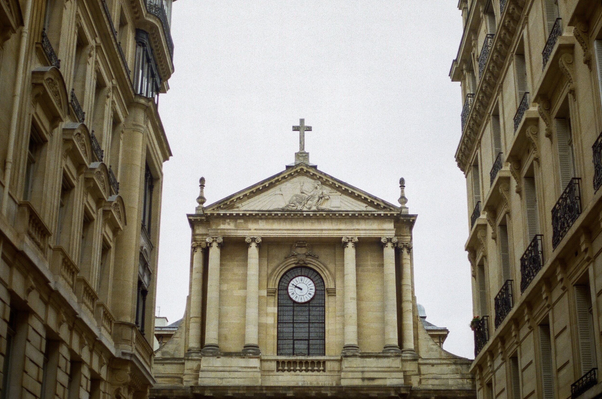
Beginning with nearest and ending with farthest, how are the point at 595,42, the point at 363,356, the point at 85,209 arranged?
the point at 595,42 → the point at 85,209 → the point at 363,356

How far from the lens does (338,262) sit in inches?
1561

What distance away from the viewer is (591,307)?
46.4 ft

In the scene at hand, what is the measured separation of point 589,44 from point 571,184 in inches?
84.2

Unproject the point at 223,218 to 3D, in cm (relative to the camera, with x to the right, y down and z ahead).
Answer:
(-326, 78, 3950)

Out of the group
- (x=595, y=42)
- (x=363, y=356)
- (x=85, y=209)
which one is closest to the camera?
(x=595, y=42)

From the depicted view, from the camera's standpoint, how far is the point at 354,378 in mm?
37031

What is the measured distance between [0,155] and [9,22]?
1.82 meters

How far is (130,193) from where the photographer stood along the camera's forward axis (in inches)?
853

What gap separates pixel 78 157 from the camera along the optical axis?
17.1m

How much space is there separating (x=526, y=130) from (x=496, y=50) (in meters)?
3.31

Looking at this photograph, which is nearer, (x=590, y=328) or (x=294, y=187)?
(x=590, y=328)

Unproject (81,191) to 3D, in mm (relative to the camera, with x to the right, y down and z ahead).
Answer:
(-4123, -156, 17672)

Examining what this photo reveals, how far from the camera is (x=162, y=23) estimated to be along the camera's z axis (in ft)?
80.2

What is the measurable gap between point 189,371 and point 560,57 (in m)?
25.9

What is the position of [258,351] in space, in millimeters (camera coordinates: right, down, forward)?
(-1711, 6053, 37531)

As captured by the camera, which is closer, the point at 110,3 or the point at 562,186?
the point at 562,186

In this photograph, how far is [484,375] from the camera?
21.8 meters

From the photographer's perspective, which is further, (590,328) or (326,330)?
(326,330)

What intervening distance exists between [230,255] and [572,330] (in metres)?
26.3

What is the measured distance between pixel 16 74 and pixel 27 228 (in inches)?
88.5

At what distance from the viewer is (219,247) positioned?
1547 inches

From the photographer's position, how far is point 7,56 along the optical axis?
43.2 ft
